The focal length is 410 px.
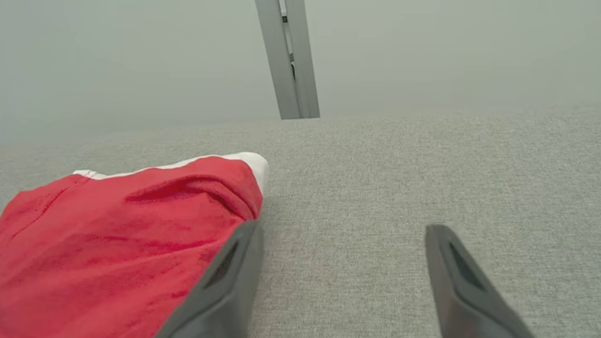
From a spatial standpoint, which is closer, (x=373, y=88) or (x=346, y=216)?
(x=346, y=216)

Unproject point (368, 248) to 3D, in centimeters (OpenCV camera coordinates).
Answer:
(4.2, 4.9, 24.9)

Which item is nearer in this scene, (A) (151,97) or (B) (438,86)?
(B) (438,86)

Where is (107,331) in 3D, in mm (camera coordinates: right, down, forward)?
(-85, 72, 180)

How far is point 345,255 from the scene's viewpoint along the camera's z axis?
247 mm

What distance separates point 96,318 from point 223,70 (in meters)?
0.627

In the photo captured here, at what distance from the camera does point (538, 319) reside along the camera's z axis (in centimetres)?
19.0

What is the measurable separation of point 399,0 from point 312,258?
539 millimetres

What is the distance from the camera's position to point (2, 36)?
2.615ft

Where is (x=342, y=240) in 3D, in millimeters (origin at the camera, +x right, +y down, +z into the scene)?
(27, 46, 259)

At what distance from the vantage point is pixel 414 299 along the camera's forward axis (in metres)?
0.212

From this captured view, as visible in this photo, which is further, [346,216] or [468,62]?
[468,62]

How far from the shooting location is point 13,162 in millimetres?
470

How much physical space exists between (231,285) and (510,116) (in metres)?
0.381

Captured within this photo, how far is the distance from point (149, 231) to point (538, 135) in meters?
0.318

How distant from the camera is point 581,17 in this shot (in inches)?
24.46

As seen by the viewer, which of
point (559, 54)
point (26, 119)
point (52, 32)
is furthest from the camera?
point (26, 119)

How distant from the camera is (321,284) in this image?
23.0cm

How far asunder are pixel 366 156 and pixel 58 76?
2.352 feet

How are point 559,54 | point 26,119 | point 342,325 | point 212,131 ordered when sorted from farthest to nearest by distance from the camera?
point 26,119
point 559,54
point 212,131
point 342,325

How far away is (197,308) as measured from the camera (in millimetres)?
78

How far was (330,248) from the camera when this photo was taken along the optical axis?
25.4 cm

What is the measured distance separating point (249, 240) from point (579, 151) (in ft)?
1.036
